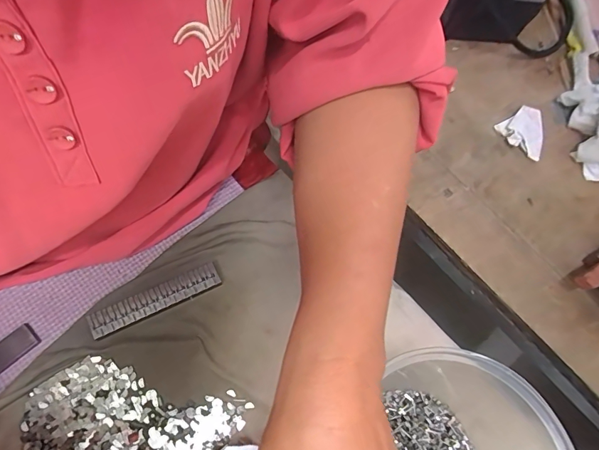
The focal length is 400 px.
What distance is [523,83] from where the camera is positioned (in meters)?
0.395

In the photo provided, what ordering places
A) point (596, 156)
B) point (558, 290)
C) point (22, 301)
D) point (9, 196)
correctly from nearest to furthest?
point (9, 196) → point (22, 301) → point (558, 290) → point (596, 156)

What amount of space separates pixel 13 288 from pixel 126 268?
8.2cm

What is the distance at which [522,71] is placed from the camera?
0.404 metres

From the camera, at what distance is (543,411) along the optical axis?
23.1cm

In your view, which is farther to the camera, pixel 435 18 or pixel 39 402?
pixel 39 402

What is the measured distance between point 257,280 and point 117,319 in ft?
0.353

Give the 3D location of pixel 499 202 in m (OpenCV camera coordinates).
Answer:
(0.165, -0.017, 0.339)

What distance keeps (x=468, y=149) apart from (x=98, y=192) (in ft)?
0.981

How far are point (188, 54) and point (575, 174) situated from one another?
1.128ft

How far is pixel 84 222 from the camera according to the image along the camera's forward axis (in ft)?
0.767

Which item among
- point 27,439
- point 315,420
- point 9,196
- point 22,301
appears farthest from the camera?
point 22,301

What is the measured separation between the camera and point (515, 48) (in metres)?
0.397

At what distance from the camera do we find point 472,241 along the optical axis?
0.324m

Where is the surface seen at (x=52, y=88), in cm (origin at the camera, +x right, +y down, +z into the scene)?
(-11.0, -6.0, 17.6)

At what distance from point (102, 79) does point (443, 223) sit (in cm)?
25.7

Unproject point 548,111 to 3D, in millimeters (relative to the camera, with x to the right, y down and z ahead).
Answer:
(224, -101, 380)

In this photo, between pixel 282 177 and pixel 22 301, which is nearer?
pixel 22 301

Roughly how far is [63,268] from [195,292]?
102 mm

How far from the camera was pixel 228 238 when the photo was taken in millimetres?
323

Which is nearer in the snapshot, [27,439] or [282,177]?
[27,439]

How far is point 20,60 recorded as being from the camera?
0.164 meters

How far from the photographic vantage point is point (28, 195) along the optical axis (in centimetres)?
20.7
